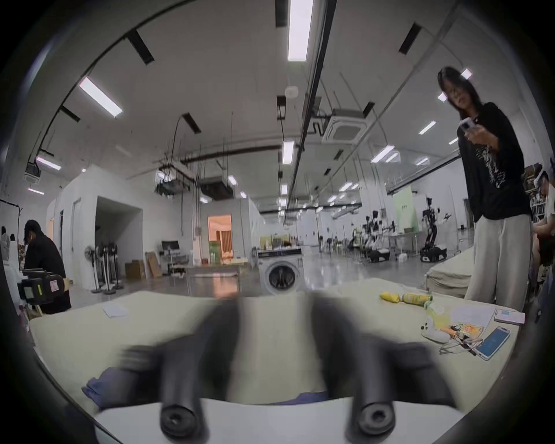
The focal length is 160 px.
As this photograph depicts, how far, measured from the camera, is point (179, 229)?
629.3 centimetres

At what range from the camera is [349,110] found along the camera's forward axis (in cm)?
297.0

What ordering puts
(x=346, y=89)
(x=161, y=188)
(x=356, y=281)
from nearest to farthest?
(x=356, y=281) → (x=346, y=89) → (x=161, y=188)

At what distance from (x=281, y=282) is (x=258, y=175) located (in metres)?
8.081

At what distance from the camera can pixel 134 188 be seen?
155.53 inches

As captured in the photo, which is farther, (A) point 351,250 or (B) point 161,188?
(A) point 351,250

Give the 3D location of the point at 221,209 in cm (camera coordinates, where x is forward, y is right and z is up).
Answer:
(718.5, -256.0, 57.5)

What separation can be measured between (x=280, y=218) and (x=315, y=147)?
4115 mm

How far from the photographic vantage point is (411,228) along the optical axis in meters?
3.948

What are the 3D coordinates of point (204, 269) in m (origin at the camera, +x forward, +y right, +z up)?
(1.855, -0.908, -0.581)

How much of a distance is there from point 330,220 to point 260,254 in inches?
276.27

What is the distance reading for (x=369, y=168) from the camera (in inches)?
265.05

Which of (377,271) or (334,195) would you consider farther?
(334,195)

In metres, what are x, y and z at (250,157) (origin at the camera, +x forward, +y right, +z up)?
(7.902, -1.411, 3.318)

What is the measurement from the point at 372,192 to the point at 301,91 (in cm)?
514.0

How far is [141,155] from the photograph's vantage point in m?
5.565

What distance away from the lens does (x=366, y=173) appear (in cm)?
673.9

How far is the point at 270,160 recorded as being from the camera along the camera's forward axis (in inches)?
326.60

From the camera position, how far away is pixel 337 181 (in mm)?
8916

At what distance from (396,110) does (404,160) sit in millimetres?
4630

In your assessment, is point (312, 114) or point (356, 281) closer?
point (356, 281)

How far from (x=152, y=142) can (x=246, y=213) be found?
532.1cm

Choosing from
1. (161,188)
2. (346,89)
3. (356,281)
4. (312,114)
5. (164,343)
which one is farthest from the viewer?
(161,188)
